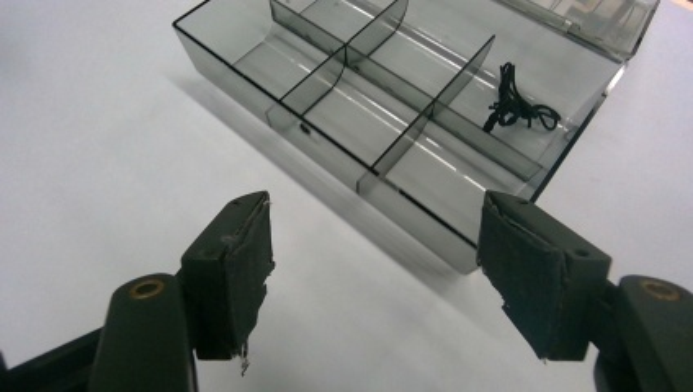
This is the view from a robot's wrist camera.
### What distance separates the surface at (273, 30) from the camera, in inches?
8.9

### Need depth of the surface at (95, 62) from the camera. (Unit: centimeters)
21.8

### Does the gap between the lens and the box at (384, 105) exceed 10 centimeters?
yep

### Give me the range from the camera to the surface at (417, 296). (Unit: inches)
6.4

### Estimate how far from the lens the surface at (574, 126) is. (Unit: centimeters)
19.2

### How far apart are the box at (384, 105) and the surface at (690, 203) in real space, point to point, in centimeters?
16.5

